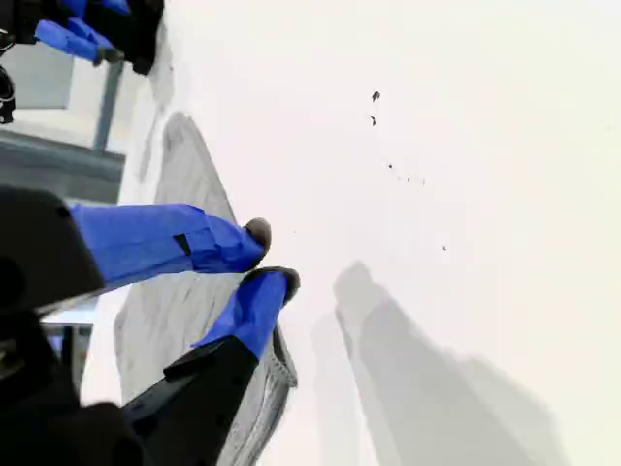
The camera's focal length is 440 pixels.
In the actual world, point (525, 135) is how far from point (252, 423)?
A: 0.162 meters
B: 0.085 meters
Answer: A
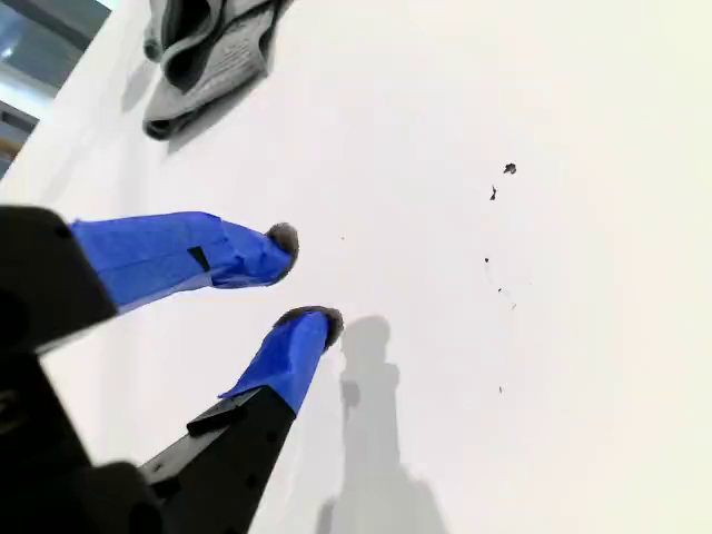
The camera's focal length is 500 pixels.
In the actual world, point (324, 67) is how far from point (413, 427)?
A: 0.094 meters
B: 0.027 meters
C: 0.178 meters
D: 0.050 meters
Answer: C
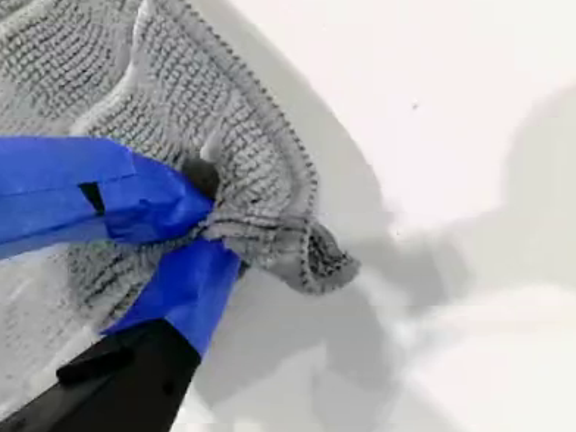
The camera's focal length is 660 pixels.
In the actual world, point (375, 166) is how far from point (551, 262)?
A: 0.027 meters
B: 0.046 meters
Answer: B
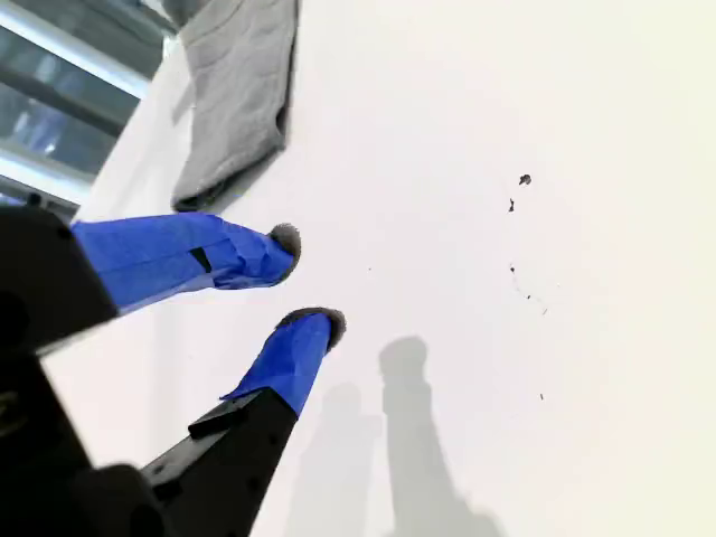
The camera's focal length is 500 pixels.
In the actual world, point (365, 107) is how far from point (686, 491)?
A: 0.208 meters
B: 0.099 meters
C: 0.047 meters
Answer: A
